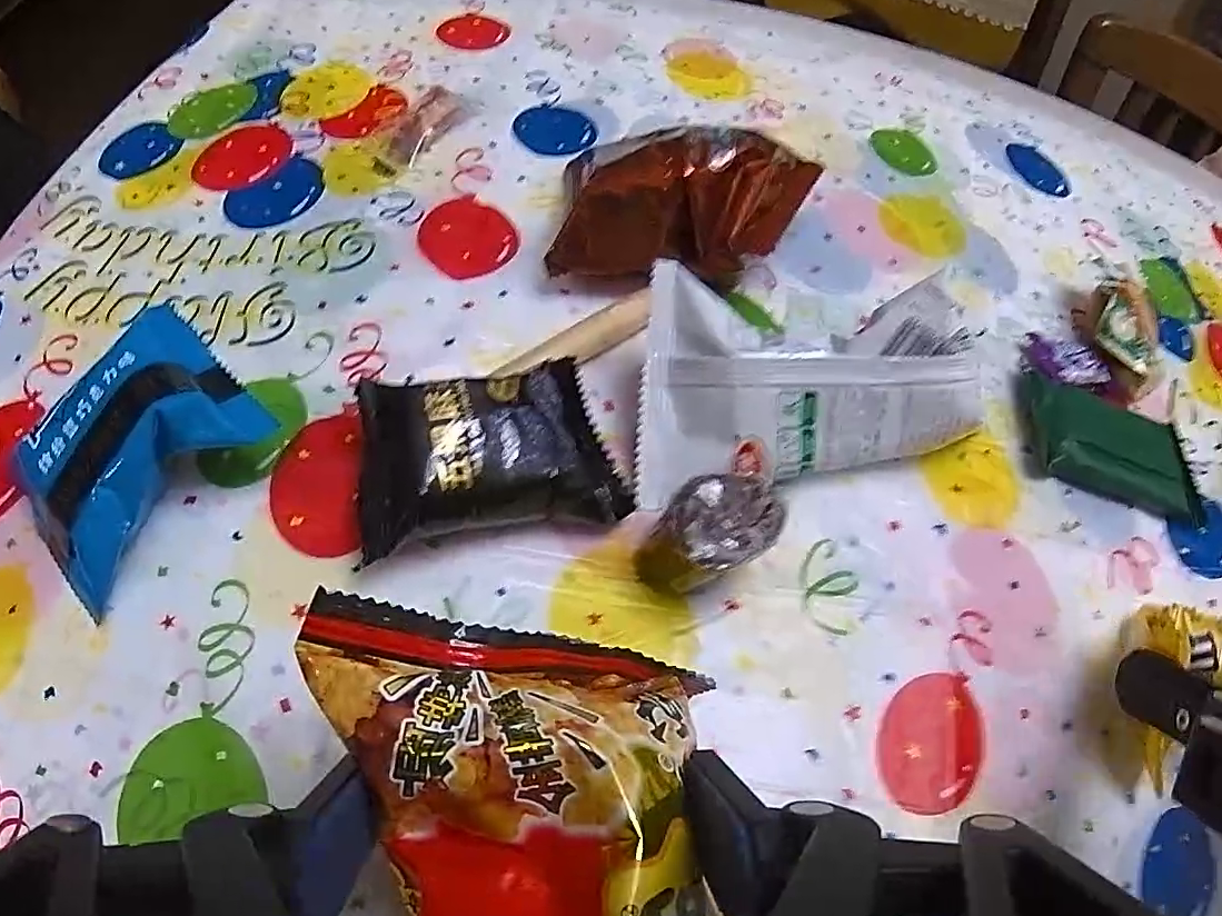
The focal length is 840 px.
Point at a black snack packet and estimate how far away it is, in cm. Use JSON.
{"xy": [462, 454], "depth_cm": 21.9}
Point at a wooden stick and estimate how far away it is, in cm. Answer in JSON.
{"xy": [623, 319], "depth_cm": 27.4}
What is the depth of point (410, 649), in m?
0.137
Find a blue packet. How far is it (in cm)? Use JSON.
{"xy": [159, 394], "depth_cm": 20.8}
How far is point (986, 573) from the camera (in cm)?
24.2
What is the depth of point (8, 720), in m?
0.203
